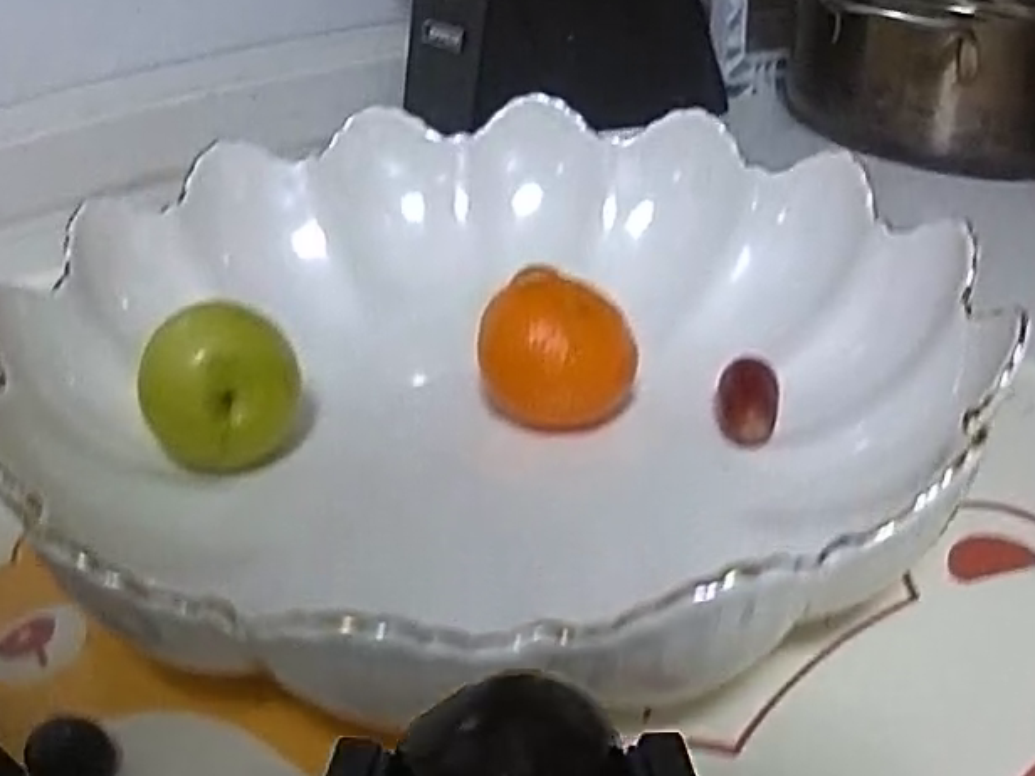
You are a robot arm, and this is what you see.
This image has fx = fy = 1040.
Q1. Is pulling the small orange at (560, 358) to the right in the photo a way to move it away from the green apple?
A1. yes

Q2. Scanning the image from left to right, is the green apple passed before the small orange at (560, 358)?
A2. yes

